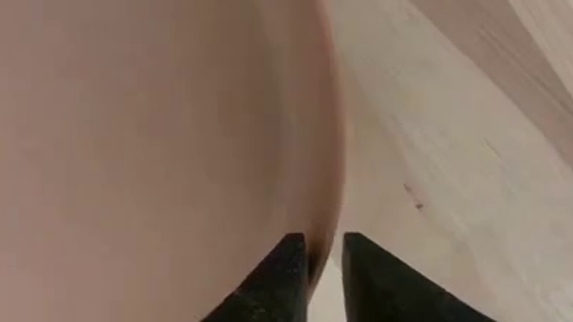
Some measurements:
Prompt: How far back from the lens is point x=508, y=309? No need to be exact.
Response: 174 millimetres

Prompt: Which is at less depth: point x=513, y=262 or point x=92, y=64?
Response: Point x=92, y=64

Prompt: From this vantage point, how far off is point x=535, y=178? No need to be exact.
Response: 157 millimetres

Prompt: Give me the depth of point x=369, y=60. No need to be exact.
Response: 138 millimetres

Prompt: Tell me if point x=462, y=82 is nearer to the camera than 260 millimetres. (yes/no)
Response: Yes

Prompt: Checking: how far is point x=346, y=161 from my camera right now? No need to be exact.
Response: 147 millimetres

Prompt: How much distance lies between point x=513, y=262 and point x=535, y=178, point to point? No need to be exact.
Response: 32 millimetres

